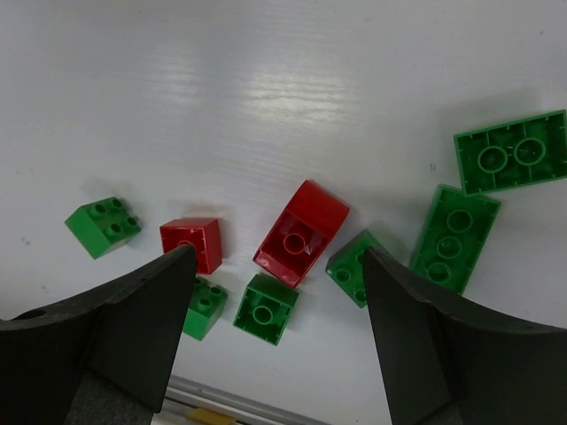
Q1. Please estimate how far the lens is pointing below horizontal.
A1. Around 69°.

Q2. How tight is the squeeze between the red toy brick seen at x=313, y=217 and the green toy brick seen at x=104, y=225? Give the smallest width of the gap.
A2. Around 88 millimeters.

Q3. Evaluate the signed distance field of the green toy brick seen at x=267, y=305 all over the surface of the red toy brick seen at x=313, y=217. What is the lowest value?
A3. Around 10 millimeters.

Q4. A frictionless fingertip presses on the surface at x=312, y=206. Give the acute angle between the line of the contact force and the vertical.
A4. Around 44°.

